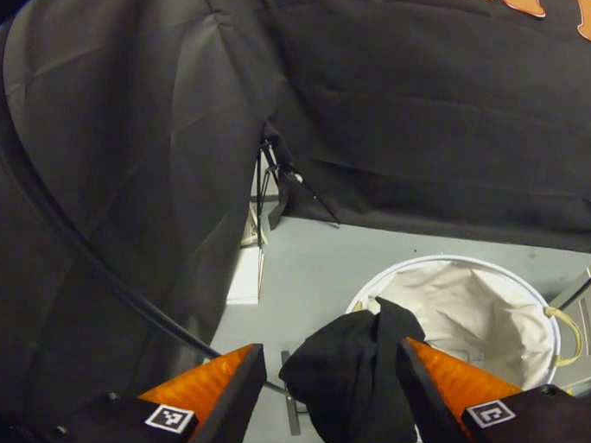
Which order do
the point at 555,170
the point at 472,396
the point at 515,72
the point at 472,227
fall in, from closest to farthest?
1. the point at 472,396
2. the point at 515,72
3. the point at 555,170
4. the point at 472,227

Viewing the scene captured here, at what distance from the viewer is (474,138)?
0.717 m

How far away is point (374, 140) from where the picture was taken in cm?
85.5

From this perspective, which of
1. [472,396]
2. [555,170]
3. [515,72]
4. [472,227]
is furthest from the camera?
[472,227]

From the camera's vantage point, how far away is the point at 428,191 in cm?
92.9

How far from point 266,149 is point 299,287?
1.840ft

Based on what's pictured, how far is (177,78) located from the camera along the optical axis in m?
0.628

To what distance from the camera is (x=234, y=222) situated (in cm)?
94.6

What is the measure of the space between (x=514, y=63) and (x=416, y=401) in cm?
94.0

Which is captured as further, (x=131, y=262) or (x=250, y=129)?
(x=250, y=129)

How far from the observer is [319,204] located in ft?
3.572

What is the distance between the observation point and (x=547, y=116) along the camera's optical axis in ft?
1.774

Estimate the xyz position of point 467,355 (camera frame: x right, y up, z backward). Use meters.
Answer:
(0.450, -0.411, -0.550)

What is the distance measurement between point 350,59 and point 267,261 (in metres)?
0.864

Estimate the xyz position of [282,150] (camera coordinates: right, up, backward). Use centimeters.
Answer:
(-4.8, 26.9, -89.8)

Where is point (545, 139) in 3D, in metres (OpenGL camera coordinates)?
(0.819, 0.324, -0.595)

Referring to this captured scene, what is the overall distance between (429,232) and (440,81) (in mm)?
678

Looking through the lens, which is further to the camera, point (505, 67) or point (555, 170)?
point (555, 170)

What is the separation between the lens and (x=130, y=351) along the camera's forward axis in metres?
0.569

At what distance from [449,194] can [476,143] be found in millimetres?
255

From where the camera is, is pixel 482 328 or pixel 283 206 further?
pixel 283 206

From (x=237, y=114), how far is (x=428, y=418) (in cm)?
91.5

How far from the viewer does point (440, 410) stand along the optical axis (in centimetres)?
6.6
